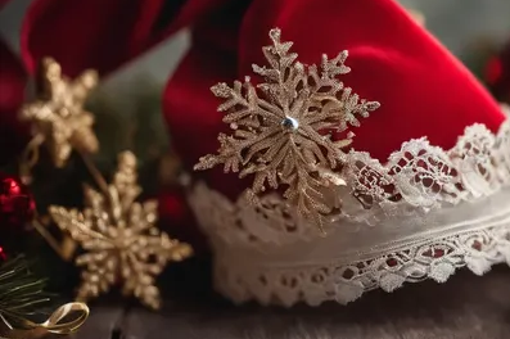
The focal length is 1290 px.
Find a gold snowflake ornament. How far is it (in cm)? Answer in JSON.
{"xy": [290, 129], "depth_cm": 96.4}
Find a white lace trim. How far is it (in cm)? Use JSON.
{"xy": [383, 222], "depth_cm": 99.1}
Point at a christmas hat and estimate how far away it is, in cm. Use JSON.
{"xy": [299, 104], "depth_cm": 96.7}
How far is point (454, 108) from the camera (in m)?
1.027
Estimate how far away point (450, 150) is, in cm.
100.7
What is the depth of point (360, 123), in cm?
99.3
